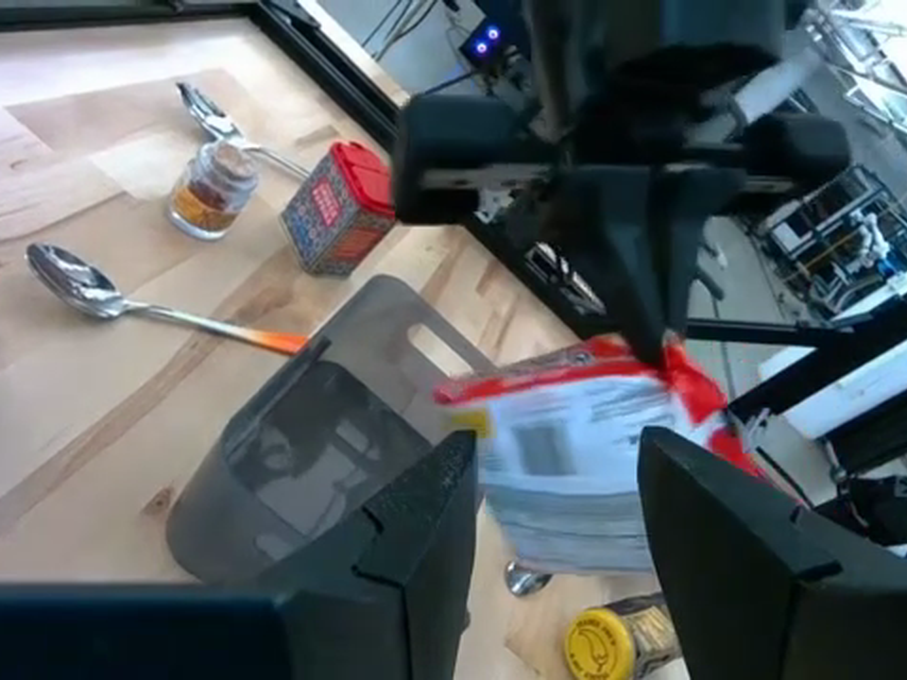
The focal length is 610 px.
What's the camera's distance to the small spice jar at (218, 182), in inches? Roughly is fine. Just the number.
15

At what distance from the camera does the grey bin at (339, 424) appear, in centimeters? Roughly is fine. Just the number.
40

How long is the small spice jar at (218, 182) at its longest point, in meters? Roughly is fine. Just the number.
0.07

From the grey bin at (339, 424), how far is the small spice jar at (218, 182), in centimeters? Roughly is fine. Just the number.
17

